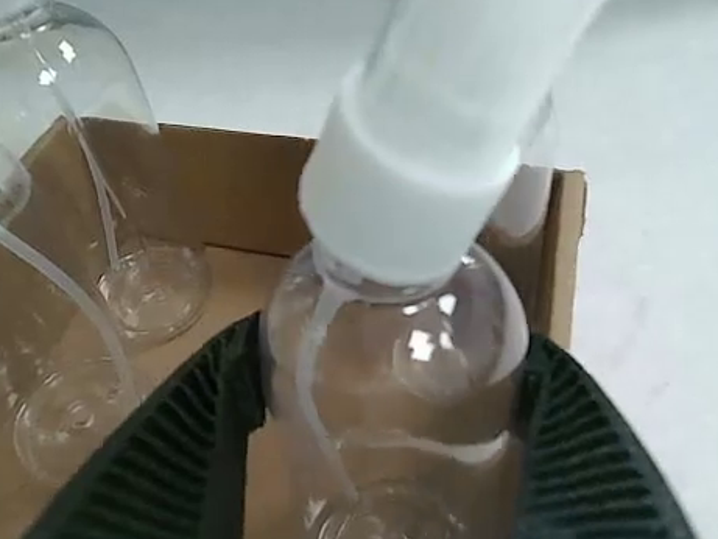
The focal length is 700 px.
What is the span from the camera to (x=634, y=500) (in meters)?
0.092

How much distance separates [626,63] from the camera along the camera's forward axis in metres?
0.355

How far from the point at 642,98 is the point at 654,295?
0.122 meters

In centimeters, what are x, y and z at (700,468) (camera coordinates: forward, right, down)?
(21.3, 10.4, 6.0)

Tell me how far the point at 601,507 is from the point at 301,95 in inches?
12.41

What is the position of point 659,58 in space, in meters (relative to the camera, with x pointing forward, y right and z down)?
(0.355, 0.152, -0.106)

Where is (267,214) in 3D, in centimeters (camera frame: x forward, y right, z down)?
(27.3, -3.6, -2.2)

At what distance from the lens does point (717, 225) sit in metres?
0.276

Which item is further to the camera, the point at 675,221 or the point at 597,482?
the point at 675,221

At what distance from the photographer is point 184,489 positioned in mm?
98

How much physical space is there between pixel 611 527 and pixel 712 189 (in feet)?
0.791

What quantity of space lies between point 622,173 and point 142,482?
0.849ft

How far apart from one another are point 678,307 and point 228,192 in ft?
0.564

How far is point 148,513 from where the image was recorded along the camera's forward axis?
3.66 inches

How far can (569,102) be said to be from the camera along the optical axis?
34.0cm

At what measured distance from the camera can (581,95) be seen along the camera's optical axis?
342 millimetres

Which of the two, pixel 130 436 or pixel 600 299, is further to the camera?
pixel 600 299

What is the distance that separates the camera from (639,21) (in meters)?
0.380

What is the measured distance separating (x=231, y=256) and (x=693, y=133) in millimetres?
211

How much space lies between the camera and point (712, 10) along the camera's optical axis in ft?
1.247
